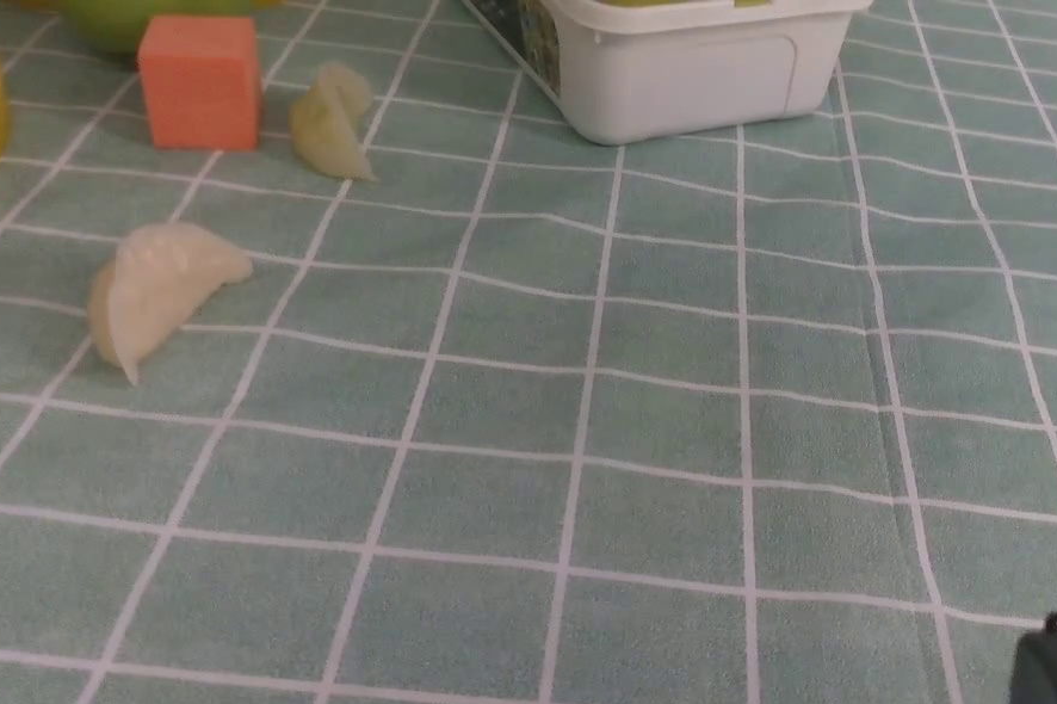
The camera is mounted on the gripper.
Would you say the whitish dumpling is wider than 6 cm?
no
How long do you think the whitish dumpling is? Tell me briefly.
4.9 cm, roughly.
How far does the whitish dumpling lie from the point of view of this shot? Tell me briefly.
The depth is 30.9 cm.
